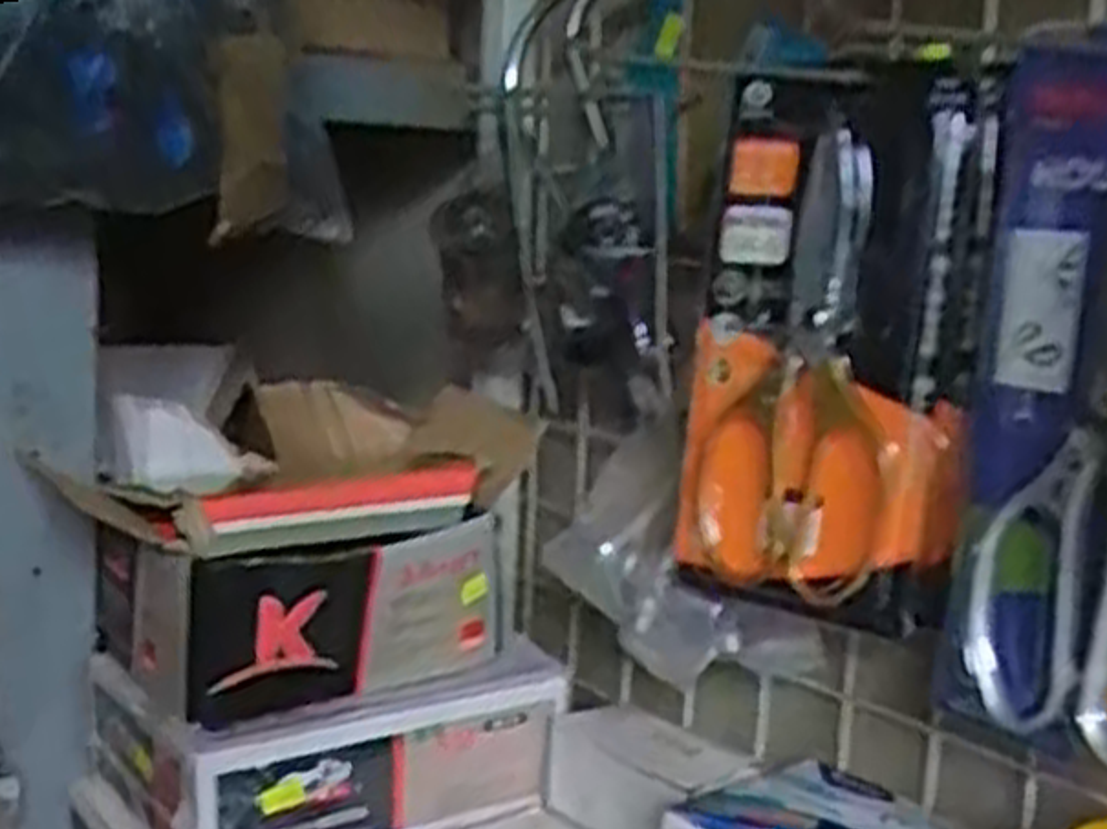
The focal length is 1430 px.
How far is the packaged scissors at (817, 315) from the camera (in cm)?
61.0
